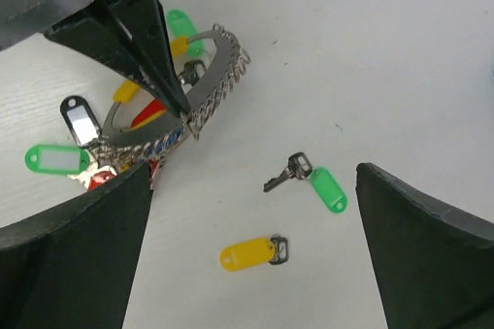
If each object's y is its pixel distance from the top edge of the image, which is nearer zero, the yellow tag @ <241, 256> or the green-tagged key @ <47, 159>?
the green-tagged key
If a robot asked for the rightmost of the green-tagged key @ <47, 159> and the yellow tag @ <241, 256> picked the green-tagged key @ <47, 159>, did it make a mistake?
yes
If the green-tagged key @ <47, 159> and the yellow tag @ <241, 256> swapped places, on which side of the green-tagged key @ <47, 159> would the yellow tag @ <241, 256> then be in the image, right or left?
left
